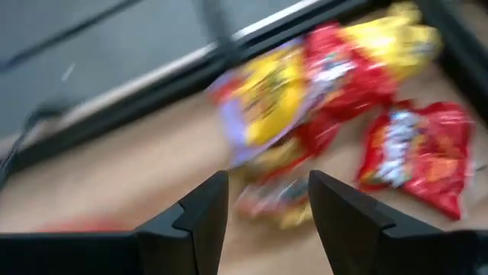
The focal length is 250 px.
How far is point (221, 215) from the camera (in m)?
0.086
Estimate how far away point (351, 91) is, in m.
0.171
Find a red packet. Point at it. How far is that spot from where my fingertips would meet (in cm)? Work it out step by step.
Where the fingertips would meet: pixel (271, 180), depth ≈ 10.9 cm
Red packet: pixel (417, 160), depth ≈ 16.5 cm
Forward = object depth - fingertip depth = 16.5 - 10.9 = 5.6 cm
Right of the fingertips ≈ 10.4 cm
Down from the fingertips ≈ -0.4 cm
Straight-line distance = √(forward² + right² + down²) = √(5.6² + 10.4² + (-0.4)²) = 11.8 cm
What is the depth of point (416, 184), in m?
0.162
